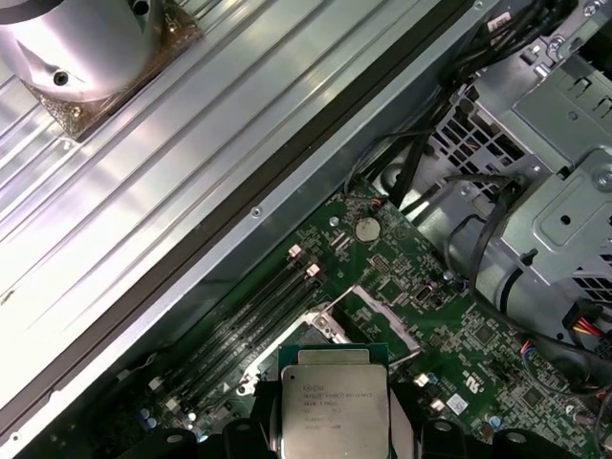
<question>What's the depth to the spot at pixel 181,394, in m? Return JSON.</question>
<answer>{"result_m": 0.29}</answer>
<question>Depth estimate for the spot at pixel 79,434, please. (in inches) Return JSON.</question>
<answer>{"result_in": 10}</answer>
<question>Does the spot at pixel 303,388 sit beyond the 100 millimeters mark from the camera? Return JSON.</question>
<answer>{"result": true}</answer>
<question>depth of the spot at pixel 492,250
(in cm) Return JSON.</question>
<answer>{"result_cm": 32}</answer>
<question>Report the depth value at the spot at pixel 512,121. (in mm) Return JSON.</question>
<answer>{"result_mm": 234}</answer>
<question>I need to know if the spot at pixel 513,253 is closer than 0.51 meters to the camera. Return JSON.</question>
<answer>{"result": true}</answer>
